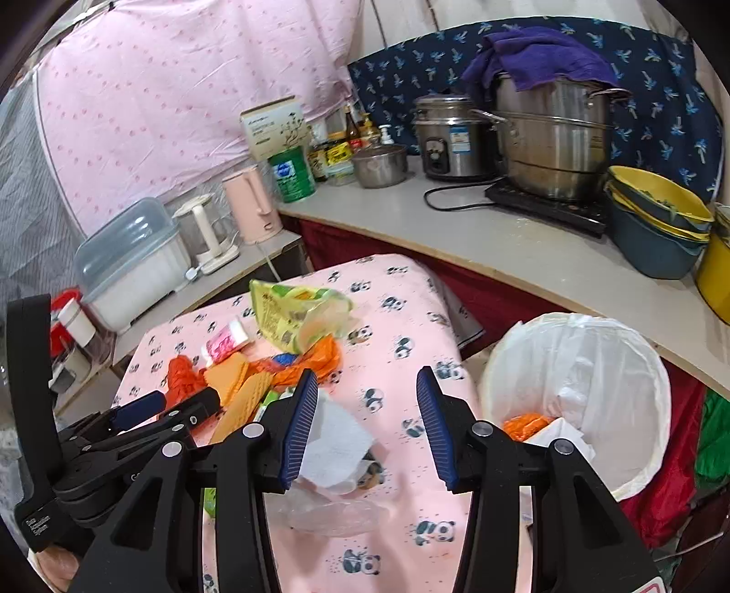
Prompt: Is the white tissue at pixel (335, 446) or the steamer pot at pixel (551, 137) the nearer one?
A) the white tissue B) the steamer pot
Response: A) the white tissue

Prompt: Give an estimate of the distance between the white tissue at pixel (335, 446) and the bin at pixel (593, 365).
A) 0.364 m B) 0.191 m
Response: A) 0.364 m

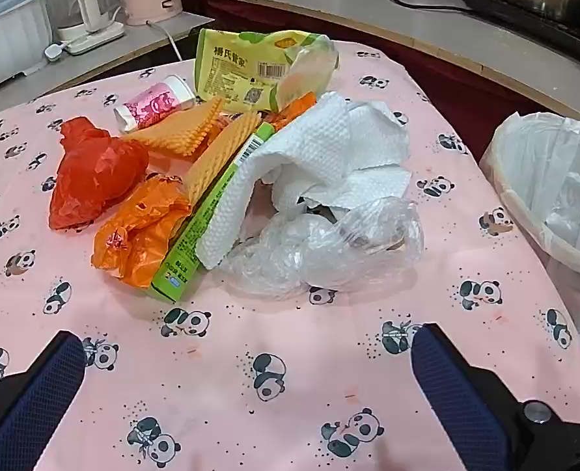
Prompt: Is the orange wrapper at pixel (140, 233) or the red bag at pixel (94, 174) the nearer one?
A) the red bag B) the orange wrapper
Response: B) the orange wrapper

Prompt: Give an estimate of the distance between the pink panda tablecloth at pixel (231, 416) and the yellow-green snack bag at pixel (250, 67).
A) 0.169 m B) 0.366 m
Response: B) 0.366 m

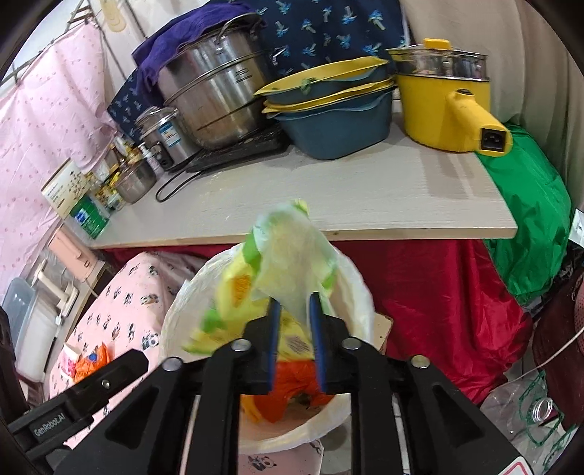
Prompt: Is pixel (308, 390) or pixel (350, 69) the nearer one?
A) pixel (350, 69) B) pixel (308, 390)
Response: B) pixel (308, 390)

Prompt: Give an estimate of the distance between the red cloth at pixel (431, 285) and pixel (308, 390).
A) 0.613 m B) 0.290 m
Response: B) 0.290 m

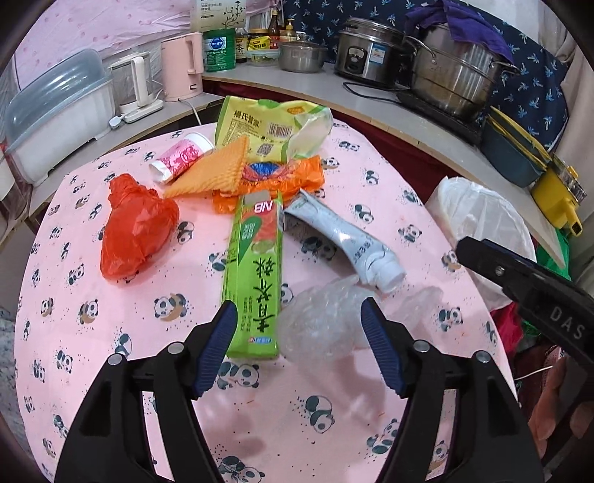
Prompt: Is the white-lined trash bin at pixel (483, 215) or the grey-white squeezed tube at pixel (345, 237) the nearer one?
A) the grey-white squeezed tube B) the white-lined trash bin
Response: A) the grey-white squeezed tube

Prompt: Give an estimate of the distance between the grey-white squeezed tube at pixel (345, 237) and the green carton at pixel (256, 275).
A) 0.136 m B) 0.376 m C) 0.226 m D) 0.082 m
Response: D) 0.082 m

